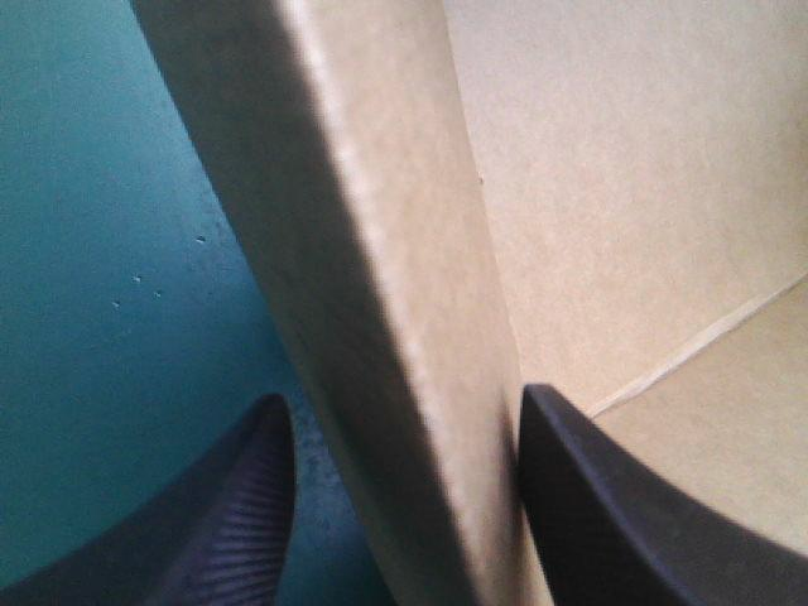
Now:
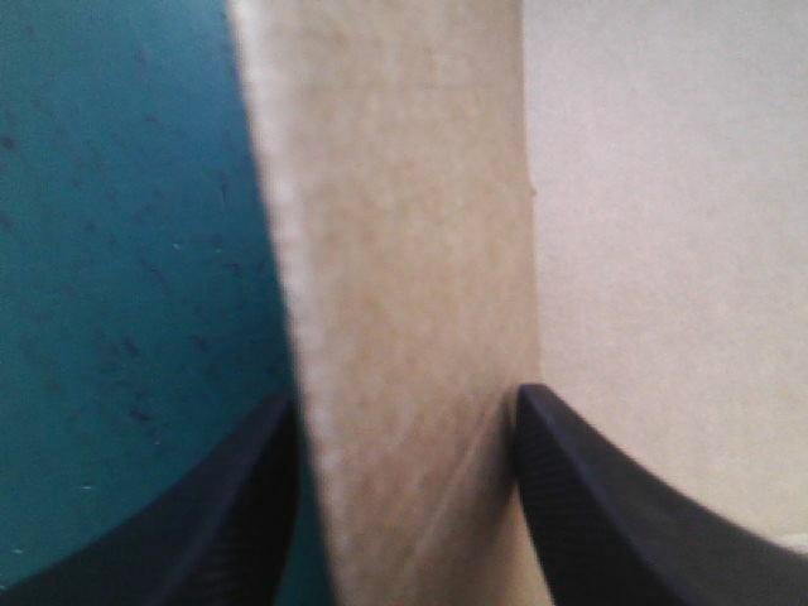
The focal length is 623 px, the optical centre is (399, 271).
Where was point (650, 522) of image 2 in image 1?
on the gripper
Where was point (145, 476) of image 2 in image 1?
[233, 234]
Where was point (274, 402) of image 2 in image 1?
on the gripper
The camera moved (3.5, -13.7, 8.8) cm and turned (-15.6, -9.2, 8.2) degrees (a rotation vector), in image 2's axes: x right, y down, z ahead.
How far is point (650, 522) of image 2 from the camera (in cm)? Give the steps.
In image 1: it moves with the camera, so can't triangulate
Depth by eye ~ 7.3 cm
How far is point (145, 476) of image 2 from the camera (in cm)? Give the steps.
In image 1: (233, 234)
Lens distortion: small
Corrected for the turn = (233, 234) rotated by (15.6, 9.2, -8.2) degrees = (315, 79)
Shift in y = 79 - 476 = -397 px
Pixels from centre = 79 - 271 = -192 px
Depth = (focal length * move down - pixels from centre * move ahead) / shift = (623 * (-13.7) - (-192) * 8.8) / (-397) = (-8535.1 - (-1689.6)) / (-397) = -6845.5 / (-397) = 17.2 cm
